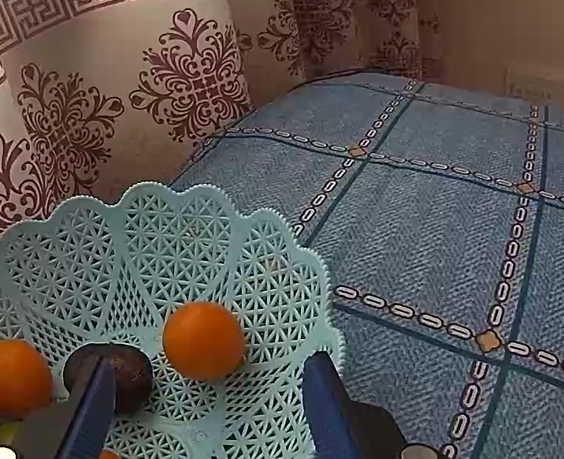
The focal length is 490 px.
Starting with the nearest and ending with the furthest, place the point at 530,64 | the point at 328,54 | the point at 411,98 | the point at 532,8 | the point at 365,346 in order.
the point at 365,346, the point at 411,98, the point at 328,54, the point at 532,8, the point at 530,64

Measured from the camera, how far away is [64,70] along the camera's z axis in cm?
38.2

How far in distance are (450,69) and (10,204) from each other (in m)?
1.14

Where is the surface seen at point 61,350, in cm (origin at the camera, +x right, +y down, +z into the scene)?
(-12.1, 6.7, 24.3)

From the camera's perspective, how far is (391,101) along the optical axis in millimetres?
429

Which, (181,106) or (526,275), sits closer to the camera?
(526,275)

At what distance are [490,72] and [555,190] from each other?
941 mm

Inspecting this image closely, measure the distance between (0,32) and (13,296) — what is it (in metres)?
0.21

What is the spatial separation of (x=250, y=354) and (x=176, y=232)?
3.18 inches

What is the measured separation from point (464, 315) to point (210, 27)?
1.029 feet

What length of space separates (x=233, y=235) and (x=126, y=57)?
253mm

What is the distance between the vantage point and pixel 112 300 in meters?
0.26

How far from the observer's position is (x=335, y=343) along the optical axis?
0.17m

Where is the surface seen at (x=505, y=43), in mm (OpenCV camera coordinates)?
(555, -443, 1032)

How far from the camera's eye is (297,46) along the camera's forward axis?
0.54m

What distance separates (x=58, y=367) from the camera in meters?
0.23

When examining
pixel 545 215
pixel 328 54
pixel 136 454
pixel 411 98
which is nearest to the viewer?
pixel 136 454

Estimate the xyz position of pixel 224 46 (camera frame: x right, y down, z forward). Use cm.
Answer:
(-4.8, -16.5, 41.6)

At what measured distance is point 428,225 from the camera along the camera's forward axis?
286 mm

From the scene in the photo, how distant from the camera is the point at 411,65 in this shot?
2.644ft

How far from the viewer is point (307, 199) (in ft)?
1.05

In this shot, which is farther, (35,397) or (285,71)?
(285,71)

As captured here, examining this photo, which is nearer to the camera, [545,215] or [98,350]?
[98,350]
